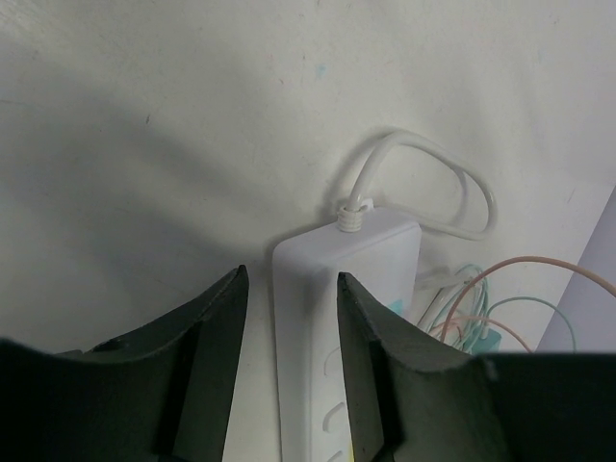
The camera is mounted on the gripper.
Input: Tell me the distance between the camera and pixel (x=466, y=95). Give it in metres.
Output: 0.255
Input: Depth reading at pixel (x=123, y=116) (metres)?
Output: 0.122
Input: Quick one: pixel (x=27, y=192) or pixel (x=362, y=190), which is farther out from the camera?
Output: pixel (x=362, y=190)
